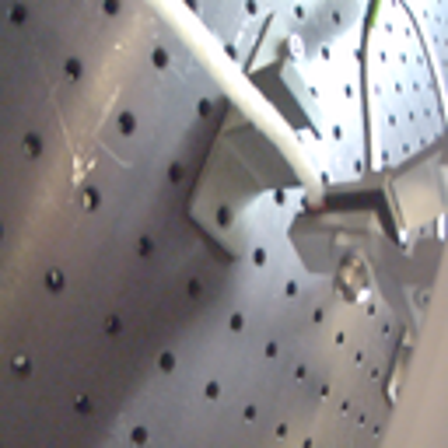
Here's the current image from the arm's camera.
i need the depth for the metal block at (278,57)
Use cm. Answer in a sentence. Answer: It's about 16.7 cm away.
